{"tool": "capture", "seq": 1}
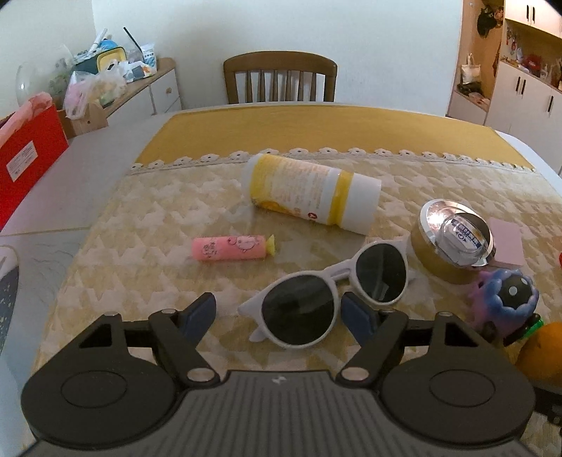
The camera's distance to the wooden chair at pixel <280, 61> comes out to 829 mm.
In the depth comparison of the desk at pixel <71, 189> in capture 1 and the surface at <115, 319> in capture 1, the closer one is the surface at <115, 319> in capture 1.
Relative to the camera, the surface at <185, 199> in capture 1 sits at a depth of 239 mm.
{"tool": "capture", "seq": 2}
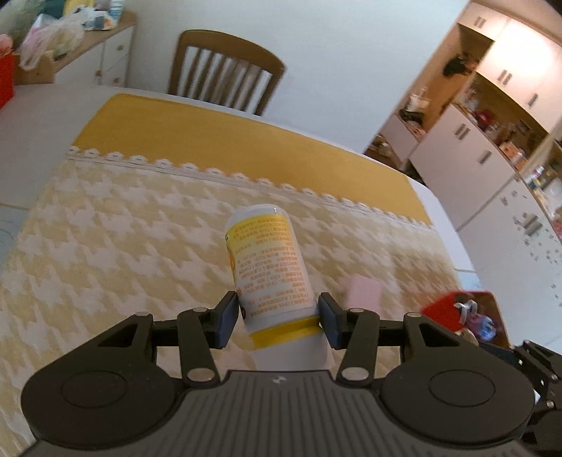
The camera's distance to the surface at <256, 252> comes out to 138 mm.
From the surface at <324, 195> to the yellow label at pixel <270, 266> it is 288 mm.
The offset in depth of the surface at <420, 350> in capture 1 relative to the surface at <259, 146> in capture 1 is -170 mm.
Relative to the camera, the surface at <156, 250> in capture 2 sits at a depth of 238 mm.
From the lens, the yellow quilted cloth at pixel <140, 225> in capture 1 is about 218 mm away.
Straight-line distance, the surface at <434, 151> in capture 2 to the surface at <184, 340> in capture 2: 2689 mm.
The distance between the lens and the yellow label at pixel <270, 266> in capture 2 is 134 mm.
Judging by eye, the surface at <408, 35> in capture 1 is 781 mm from the camera.
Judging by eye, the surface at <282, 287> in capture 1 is 141 mm from the camera.
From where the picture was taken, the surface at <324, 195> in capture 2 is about 400 mm away.
